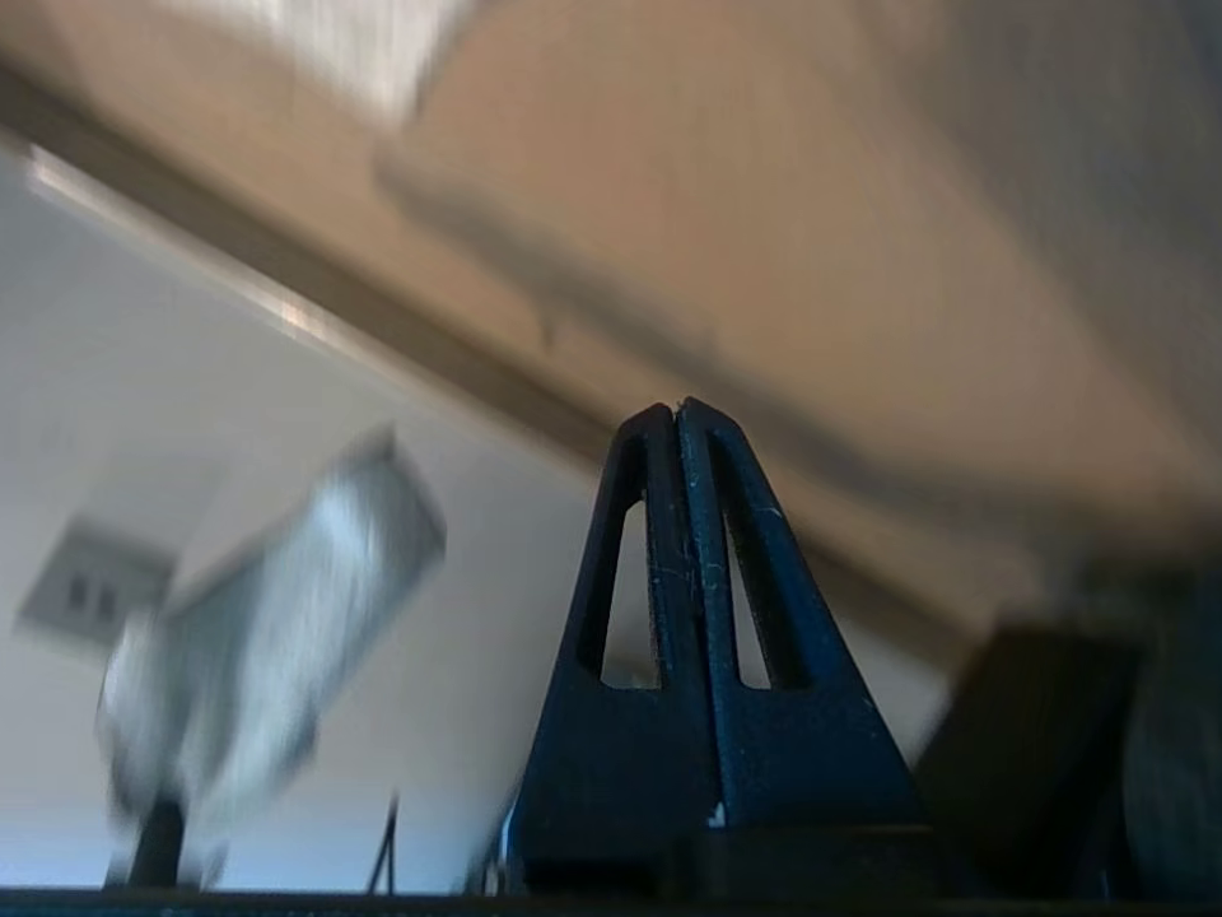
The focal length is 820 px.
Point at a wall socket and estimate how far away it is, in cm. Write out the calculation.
Pixel: (106, 575)
Endpoints: (79, 639), (117, 536)
Apparent size = √((117 − 79)² + (639 − 536)²) = 110 px
True size ≈ 8.9 cm
Depth = focal length × true size / apparent size = 820 × 8.9 / 110 = 66.3 cm
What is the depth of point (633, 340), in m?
0.518
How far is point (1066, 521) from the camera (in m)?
0.425
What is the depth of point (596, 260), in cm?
40.7
